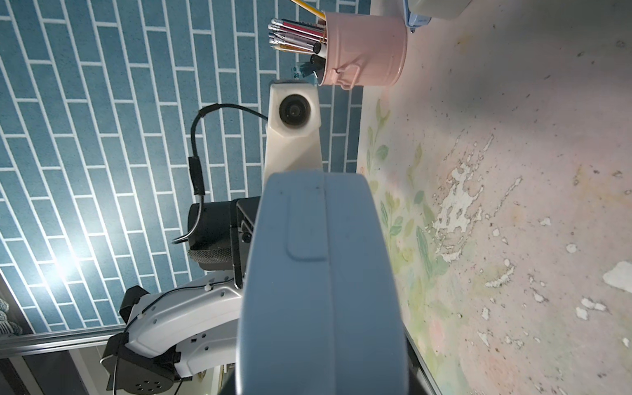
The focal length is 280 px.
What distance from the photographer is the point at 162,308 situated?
1.234ft

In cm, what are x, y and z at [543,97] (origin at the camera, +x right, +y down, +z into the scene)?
(17.0, -7.0, 20.8)

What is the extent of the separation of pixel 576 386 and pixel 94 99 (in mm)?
749

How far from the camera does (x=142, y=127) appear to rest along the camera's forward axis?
0.56 m

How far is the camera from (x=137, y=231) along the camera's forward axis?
648 millimetres

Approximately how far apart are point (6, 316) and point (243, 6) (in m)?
0.88

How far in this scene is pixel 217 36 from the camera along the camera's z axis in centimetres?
52.2

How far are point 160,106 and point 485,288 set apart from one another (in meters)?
0.60

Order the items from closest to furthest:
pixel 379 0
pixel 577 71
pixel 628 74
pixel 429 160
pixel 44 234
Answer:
pixel 628 74, pixel 577 71, pixel 429 160, pixel 379 0, pixel 44 234

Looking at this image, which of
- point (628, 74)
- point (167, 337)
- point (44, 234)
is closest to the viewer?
point (628, 74)

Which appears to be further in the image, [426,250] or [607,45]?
[426,250]

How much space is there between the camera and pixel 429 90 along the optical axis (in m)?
0.34

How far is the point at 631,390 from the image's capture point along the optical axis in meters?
0.17

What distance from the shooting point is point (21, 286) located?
0.65m

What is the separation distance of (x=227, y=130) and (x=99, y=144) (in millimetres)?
255

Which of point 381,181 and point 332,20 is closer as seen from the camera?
point 332,20

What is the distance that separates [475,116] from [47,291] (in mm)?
943

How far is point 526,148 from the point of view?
223mm

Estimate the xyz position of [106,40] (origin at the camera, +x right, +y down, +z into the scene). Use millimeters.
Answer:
(-374, -261, 492)

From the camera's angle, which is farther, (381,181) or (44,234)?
(44,234)

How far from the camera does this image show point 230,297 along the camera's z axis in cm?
37.7

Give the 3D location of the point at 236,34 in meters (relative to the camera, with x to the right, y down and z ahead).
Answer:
(-0.151, -0.289, 0.527)

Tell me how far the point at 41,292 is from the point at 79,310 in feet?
0.29
